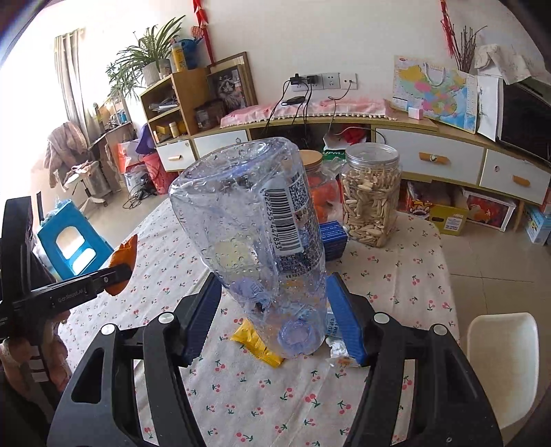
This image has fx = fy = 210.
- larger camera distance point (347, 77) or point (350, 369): Point (347, 77)
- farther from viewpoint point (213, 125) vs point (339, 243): Point (213, 125)
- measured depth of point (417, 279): 25.9 cm
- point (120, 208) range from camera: 163.3 cm
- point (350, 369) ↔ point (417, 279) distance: 16.6 cm
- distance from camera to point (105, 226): 144.9 cm
